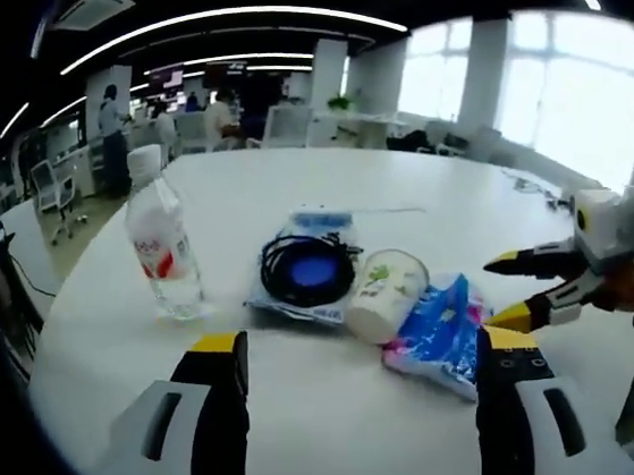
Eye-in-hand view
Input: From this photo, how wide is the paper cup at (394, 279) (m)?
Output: 0.057 metres.
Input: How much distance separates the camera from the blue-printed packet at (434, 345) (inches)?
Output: 8.0 inches.
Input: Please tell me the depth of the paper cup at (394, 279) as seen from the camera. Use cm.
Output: 22.1 centimetres.
